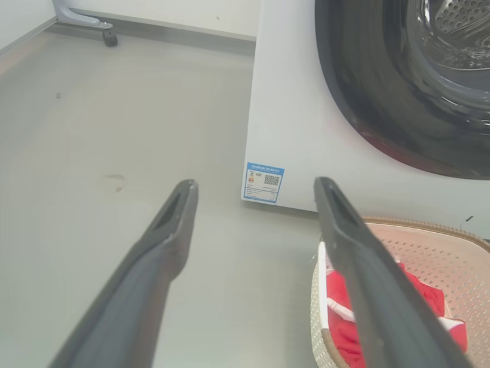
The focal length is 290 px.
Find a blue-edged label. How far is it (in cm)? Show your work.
Position in the image: (262, 175)
Edges: (245, 180), (280, 186)
Span in pixels = sqrt((280 - 245)**2 + (186 - 180)**2) = 36 px
Actual span ~ 6.7 cm
Distance from the camera = focal length * actual span / span in pixels = 290 * 6.7 / 36 = 54.0 cm
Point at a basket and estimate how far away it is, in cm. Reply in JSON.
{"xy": [448, 258], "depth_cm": 49.4}
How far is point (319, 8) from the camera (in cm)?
30.2
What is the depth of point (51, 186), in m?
0.604
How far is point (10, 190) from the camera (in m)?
0.587
